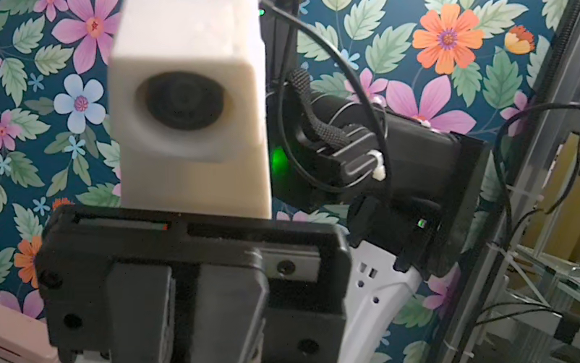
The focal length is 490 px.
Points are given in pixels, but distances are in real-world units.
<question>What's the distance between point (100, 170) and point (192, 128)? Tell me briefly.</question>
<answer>Around 0.695 m.</answer>
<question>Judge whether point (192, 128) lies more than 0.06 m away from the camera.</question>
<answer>yes</answer>
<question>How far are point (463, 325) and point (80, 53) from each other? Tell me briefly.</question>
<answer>Around 0.685 m.</answer>
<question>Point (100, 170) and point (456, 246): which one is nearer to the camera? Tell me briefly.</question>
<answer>Point (456, 246).</answer>
